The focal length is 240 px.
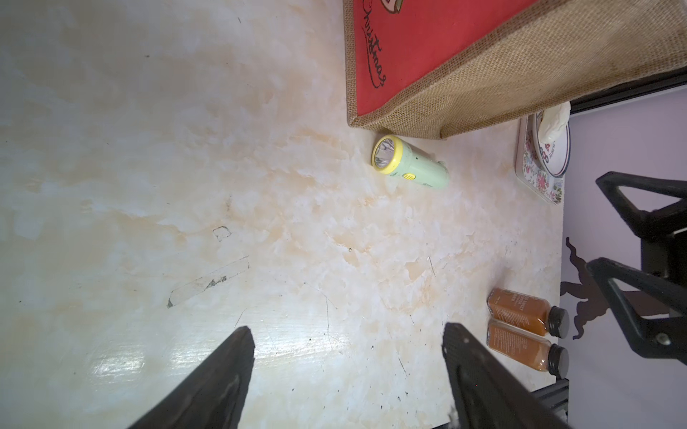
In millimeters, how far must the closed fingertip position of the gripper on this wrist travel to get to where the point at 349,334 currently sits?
219

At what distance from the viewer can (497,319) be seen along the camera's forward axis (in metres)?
0.451

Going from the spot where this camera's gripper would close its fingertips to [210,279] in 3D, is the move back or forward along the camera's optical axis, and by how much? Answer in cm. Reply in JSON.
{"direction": "forward", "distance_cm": 12.1}

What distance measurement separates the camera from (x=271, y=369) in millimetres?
243

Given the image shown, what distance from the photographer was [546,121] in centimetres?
54.7

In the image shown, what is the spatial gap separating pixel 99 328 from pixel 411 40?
33.3cm

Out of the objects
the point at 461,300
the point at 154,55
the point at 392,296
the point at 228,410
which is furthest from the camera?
the point at 461,300

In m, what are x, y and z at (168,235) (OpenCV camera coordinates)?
(-0.150, 0.023, 0.201)

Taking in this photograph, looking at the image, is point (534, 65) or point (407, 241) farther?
point (407, 241)

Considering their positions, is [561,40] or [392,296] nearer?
[561,40]

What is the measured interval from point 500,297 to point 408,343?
21.8cm

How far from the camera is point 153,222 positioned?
19.6cm

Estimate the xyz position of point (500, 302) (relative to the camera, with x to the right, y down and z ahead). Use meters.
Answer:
(0.279, 0.165, 0.435)

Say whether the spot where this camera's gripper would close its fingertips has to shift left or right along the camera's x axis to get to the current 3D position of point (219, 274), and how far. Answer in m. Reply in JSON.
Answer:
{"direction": "left", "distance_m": 0.117}

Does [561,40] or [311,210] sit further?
[311,210]

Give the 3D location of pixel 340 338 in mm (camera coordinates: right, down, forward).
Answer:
(-7, 148, 286)

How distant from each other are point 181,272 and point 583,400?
969mm

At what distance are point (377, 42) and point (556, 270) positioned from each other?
717mm

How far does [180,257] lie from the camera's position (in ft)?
0.674

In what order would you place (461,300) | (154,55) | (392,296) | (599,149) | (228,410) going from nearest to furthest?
(228,410), (154,55), (392,296), (461,300), (599,149)

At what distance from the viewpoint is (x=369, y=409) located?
306 mm

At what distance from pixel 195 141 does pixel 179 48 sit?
0.076 metres

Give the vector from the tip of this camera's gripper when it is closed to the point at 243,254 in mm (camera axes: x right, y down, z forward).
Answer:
(-99, -6, 137)

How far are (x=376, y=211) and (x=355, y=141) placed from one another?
0.088 meters

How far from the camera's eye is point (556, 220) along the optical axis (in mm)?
637

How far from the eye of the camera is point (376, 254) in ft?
1.040

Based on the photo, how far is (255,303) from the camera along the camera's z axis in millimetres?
237
